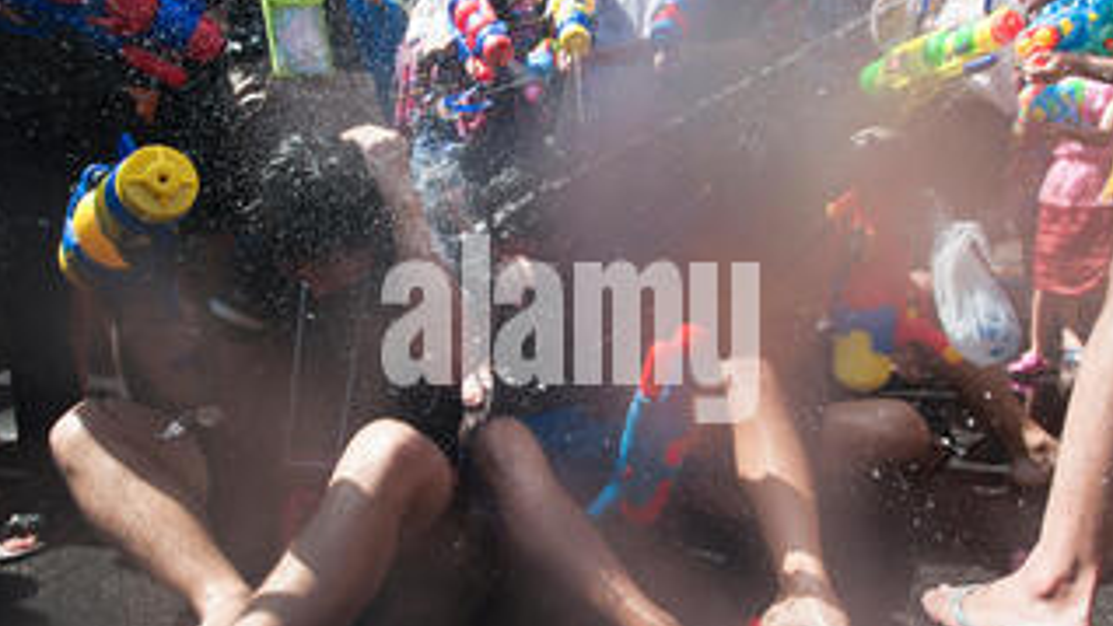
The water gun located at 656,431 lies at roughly 148 centimeters from the camera.
